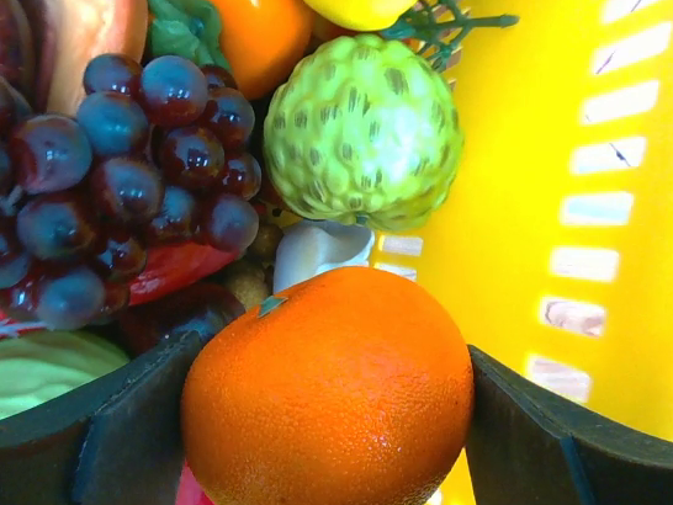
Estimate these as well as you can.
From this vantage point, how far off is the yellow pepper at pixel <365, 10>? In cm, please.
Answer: 15.9 centimetres
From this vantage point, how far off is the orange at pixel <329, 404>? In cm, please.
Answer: 9.8 centimetres
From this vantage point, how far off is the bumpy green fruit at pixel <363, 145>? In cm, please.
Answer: 16.1 centimetres
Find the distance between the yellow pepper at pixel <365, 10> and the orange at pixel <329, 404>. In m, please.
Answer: 0.132 metres
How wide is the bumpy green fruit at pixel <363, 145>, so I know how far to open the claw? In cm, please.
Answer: 7.3 centimetres
